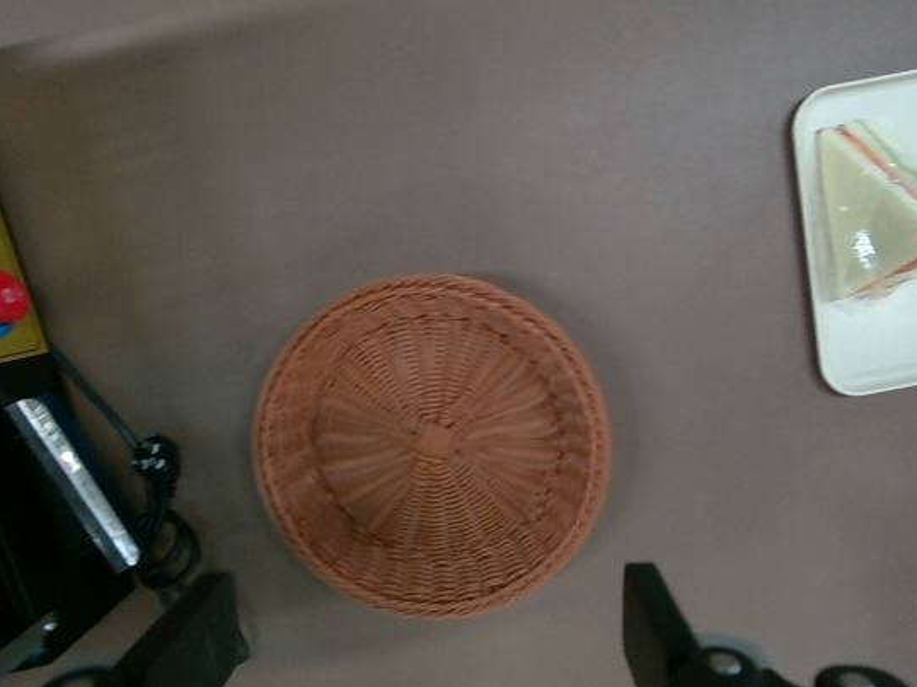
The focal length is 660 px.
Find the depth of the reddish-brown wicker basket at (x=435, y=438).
approx. 23.0in

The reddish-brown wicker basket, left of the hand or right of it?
left

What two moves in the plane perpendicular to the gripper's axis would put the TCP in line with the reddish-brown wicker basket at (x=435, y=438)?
left: 2.4in / down: 3.8in

